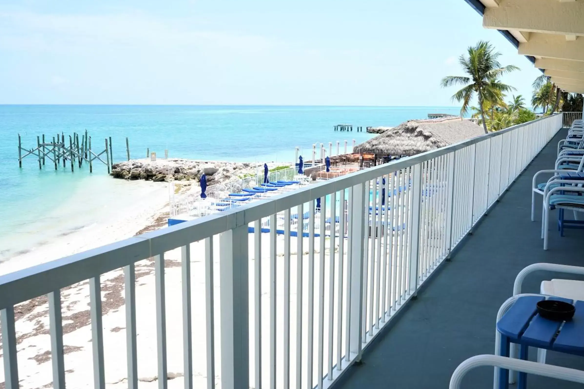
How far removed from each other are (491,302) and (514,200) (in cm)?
437

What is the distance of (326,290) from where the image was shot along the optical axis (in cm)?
549

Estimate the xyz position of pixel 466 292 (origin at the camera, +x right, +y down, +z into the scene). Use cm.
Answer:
(129, 73, 401)

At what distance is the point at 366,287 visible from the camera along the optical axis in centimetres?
298

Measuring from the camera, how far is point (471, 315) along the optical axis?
3570 millimetres

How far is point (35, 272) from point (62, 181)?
174ft

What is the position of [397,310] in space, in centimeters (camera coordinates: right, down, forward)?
(69, 76, 356)

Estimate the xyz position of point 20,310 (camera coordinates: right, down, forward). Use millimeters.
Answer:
(-6245, 2662, 12881)

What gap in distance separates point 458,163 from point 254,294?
3507mm

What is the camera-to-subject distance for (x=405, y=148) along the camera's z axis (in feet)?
91.7

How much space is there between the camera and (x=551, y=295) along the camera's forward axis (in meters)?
2.53

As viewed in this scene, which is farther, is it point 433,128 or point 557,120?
point 433,128

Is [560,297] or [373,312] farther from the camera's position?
[373,312]

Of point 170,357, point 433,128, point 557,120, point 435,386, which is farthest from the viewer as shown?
point 433,128

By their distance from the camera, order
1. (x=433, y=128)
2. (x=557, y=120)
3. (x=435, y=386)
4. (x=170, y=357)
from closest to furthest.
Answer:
(x=435, y=386) → (x=170, y=357) → (x=557, y=120) → (x=433, y=128)

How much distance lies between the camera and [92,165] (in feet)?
194

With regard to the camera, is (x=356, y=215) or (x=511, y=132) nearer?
(x=356, y=215)

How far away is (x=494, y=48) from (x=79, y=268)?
132ft

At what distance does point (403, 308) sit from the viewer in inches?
145

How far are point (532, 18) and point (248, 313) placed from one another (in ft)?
23.8

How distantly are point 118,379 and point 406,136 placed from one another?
76.3 ft

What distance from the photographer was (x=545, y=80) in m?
45.5

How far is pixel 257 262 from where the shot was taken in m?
2.00
